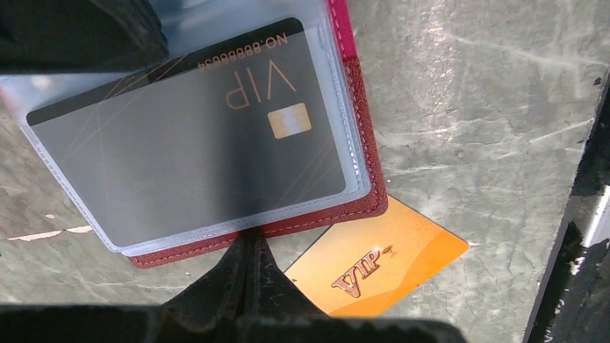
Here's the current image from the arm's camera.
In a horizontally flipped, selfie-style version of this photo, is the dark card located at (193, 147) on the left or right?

Right

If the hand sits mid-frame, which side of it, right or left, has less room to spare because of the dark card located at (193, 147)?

Left

